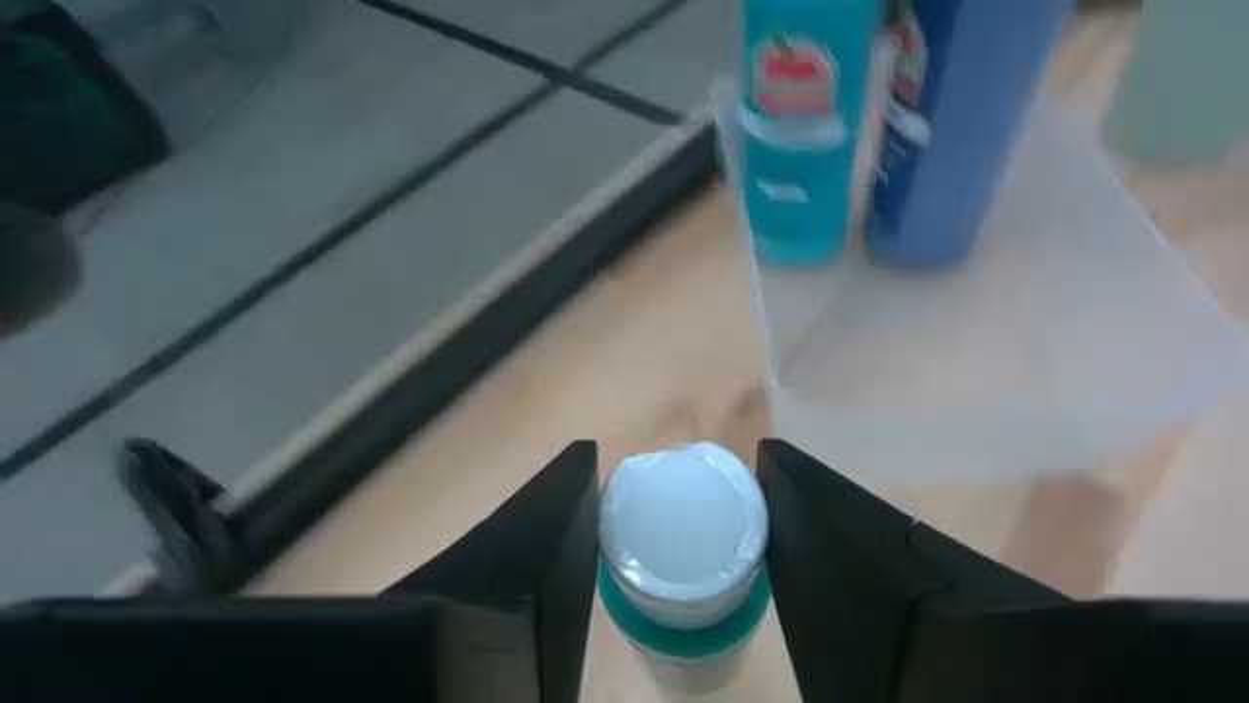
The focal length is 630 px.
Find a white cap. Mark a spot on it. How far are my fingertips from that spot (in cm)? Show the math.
Where the fingertips would meet: at (687, 468), depth ≈ 11.0 cm
White cap: at (684, 516), depth ≈ 10.0 cm
Ahead = object depth - fingertip depth = 10.0 - 11.0 = -1.0 cm
Right of the fingertips ≈ -0.1 cm
Down from the fingertips ≈ 0.6 cm
Distance = √(ahead² + right² + down²) = √((-1.0)² + (-0.1)² + 0.6²) = 1.2 cm
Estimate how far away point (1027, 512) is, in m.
0.216
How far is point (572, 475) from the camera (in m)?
0.088
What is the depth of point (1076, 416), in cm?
23.3
